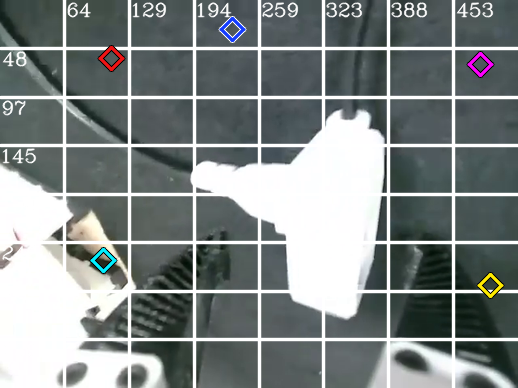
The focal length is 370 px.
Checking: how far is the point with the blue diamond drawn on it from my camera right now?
around 104 millimeters
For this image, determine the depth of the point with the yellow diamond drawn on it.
around 119 millimeters
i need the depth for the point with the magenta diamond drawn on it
around 87 millimeters
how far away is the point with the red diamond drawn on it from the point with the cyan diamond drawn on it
around 117 millimeters
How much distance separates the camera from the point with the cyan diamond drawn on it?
around 201 millimeters
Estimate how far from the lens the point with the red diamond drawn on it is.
around 125 millimeters
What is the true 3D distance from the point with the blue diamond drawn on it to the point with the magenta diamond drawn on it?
around 64 millimeters
